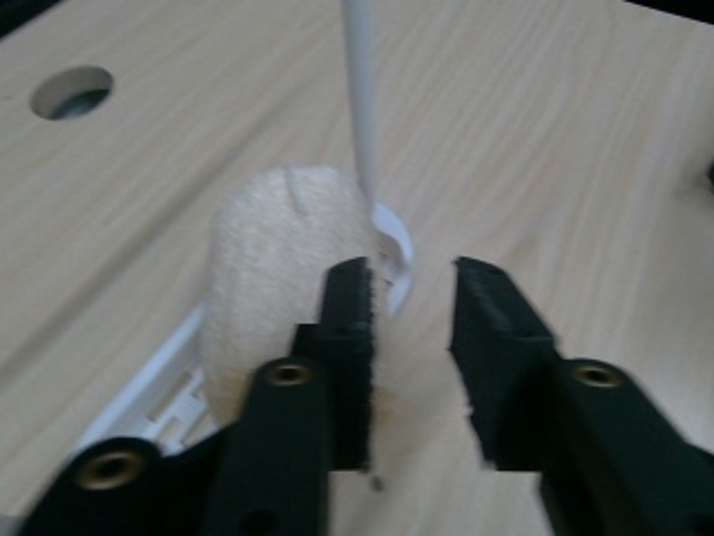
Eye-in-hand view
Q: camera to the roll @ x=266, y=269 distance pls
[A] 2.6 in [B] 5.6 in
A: [B] 5.6 in
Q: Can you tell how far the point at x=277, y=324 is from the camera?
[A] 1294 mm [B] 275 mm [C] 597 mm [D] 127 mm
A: [D] 127 mm
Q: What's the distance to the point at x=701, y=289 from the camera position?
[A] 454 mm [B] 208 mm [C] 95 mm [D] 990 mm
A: [B] 208 mm
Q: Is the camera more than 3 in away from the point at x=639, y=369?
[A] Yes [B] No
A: [A] Yes
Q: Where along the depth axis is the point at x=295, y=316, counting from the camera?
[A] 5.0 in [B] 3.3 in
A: [A] 5.0 in
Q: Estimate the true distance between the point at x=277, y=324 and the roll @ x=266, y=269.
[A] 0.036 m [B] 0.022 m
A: [B] 0.022 m
